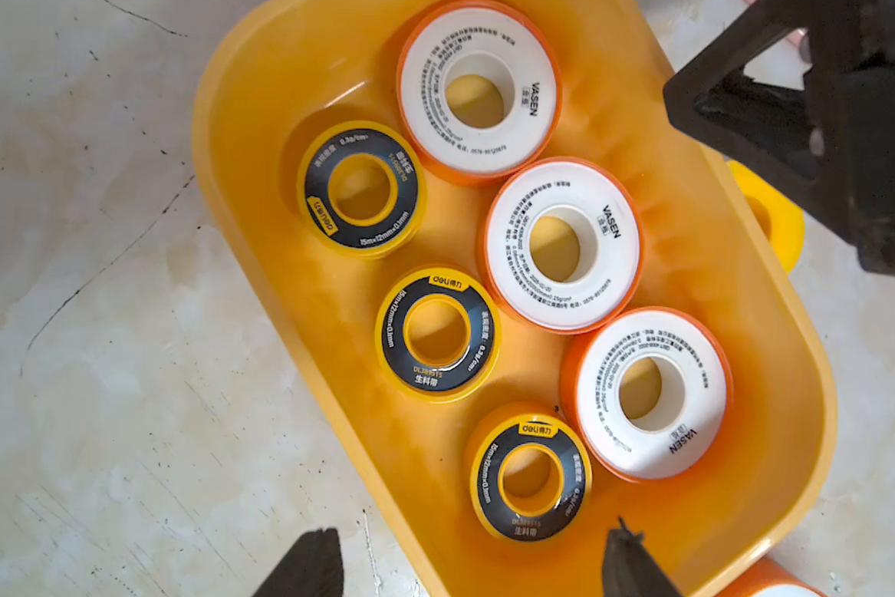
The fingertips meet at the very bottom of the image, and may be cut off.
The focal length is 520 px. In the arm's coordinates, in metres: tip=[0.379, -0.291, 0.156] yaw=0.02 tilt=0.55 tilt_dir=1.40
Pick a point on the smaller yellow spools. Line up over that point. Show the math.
Smaller yellow spools: at (439, 380)
Spot straight below the gripper: (424, 421)
Error right in the picture ~ 0.005 m
Error up in the picture ~ 0.018 m
Picture right, in the arm's axes = (cos(yaw), sin(yaw)) = (cos(0.02), sin(0.02)) = (1.000, 0.020)
Picture up, in the arm's axes = (-sin(yaw), cos(yaw)) = (-0.020, 1.000)
Move = error right * picture right + error up * picture up = 0.005 * (1.000, 0.020) + 0.018 * (-0.020, 1.000) = (0.005, 0.018) m
Goal = tip + move = (0.379, -0.291) + (0.005, 0.018) = (0.384, -0.273) m
Distance to move = sqrt(0.005**2 + 0.018**2) = 0.019 m
Lined up before the move (within 0.02 m)? 0.019 < 0.02, so yes
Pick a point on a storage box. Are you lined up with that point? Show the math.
Storage box: at (258, 92)
Spot straight below the gripper: (424, 421)
Error right in the picture ~ -0.063 m
Error up in the picture ~ 0.120 m
Picture right, in the arm's axes = (cos(yaw), sin(yaw)) = (cos(0.02), sin(0.02)) = (1.000, 0.020)
Picture up, in the arm's axes = (-sin(yaw), cos(yaw)) = (-0.020, 1.000)
Move = error right * picture right + error up * picture up = -0.063 * (1.000, 0.020) + 0.120 * (-0.020, 1.000) = (-0.065, 0.119) m
Goal = tip + move = (0.379, -0.291) + (-0.065, 0.119) = (0.314, -0.172) m
Distance to move = sqrt((-0.065)**2 + 0.119**2) = 0.136 m
Lined up (within 0.02 m)? 0.136 >= 0.02, so no
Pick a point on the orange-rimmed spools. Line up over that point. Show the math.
Orange-rimmed spools: at (610, 228)
Spot straight below the gripper: (424, 421)
Error right in the picture ~ 0.079 m
Error up in the picture ~ 0.077 m
Picture right, in the arm's axes = (cos(yaw), sin(yaw)) = (cos(0.02), sin(0.02)) = (1.000, 0.020)
Picture up, in the arm's axes = (-sin(yaw), cos(yaw)) = (-0.020, 1.000)
Move = error right * picture right + error up * picture up = 0.079 * (1.000, 0.020) + 0.077 * (-0.020, 1.000) = (0.077, 0.079) m
Goal = tip + move = (0.379, -0.291) + (0.077, 0.079) = (0.456, -0.212) m
Distance to move = sqrt(0.077**2 + 0.079**2) = 0.110 m
Lined up before the move (within 0.02 m)? 0.110 >= 0.02, so no
